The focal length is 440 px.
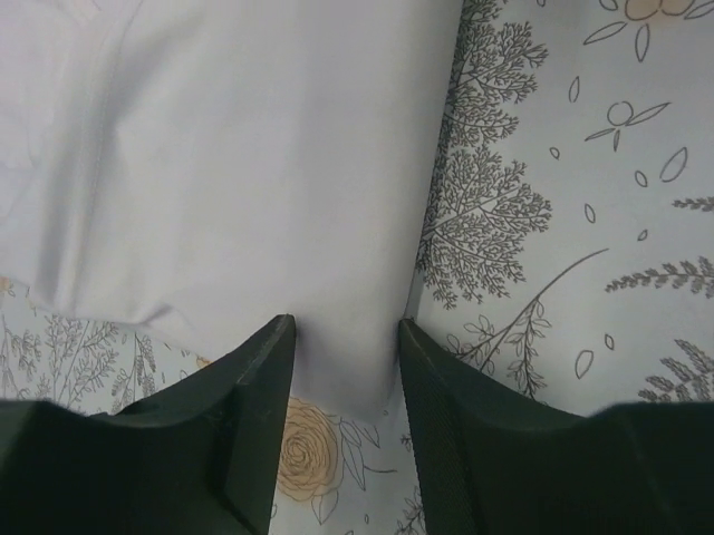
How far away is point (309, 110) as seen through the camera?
157 millimetres

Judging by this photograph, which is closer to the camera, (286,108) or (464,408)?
(464,408)

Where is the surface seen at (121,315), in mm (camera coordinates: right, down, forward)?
(-106, 21, 203)

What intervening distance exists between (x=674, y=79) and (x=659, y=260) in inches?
1.96

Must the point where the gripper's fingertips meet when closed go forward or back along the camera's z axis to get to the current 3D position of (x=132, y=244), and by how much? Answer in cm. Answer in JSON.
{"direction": "forward", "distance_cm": 4.9}

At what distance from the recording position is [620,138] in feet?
0.406

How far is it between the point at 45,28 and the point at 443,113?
0.885 feet

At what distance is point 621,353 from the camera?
0.121m

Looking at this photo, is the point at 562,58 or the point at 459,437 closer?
the point at 459,437

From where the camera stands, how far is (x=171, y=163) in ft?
0.638

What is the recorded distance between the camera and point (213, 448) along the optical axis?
0.060 meters

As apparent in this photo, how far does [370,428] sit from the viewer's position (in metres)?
0.158

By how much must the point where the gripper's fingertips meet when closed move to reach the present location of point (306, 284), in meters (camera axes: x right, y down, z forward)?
(-0.013, -0.013, 0.004)

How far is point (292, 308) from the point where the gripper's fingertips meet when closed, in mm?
20

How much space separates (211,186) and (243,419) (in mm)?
128

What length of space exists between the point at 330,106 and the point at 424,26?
0.039 meters

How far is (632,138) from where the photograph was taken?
122 mm

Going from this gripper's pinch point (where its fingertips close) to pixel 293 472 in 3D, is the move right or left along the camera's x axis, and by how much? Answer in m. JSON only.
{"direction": "left", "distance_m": 0.020}

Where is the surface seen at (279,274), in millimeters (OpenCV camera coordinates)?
(-25, 1, 160)

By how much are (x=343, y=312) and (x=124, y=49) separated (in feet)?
0.547

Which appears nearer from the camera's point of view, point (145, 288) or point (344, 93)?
point (344, 93)

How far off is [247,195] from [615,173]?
0.410ft

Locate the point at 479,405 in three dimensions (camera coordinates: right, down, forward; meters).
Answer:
(0.022, 0.023, 0.075)

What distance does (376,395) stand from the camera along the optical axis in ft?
0.487

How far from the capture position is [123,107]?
0.205 m

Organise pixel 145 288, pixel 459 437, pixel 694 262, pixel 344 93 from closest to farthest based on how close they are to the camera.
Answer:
pixel 459 437 < pixel 694 262 < pixel 344 93 < pixel 145 288

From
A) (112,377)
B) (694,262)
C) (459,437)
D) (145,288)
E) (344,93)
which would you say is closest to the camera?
(459,437)
